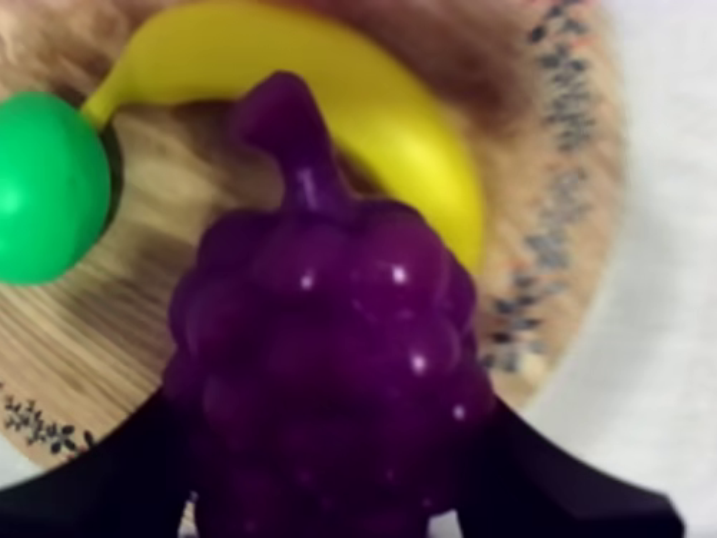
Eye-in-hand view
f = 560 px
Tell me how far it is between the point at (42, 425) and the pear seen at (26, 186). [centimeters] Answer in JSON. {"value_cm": 12.0}
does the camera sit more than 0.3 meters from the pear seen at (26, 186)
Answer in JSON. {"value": false}
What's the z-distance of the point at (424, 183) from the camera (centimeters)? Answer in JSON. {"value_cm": 15.9}
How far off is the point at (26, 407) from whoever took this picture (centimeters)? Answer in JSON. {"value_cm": 20.6}
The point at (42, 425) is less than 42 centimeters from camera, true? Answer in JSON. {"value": true}
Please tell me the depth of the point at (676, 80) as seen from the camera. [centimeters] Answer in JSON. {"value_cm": 18.2}
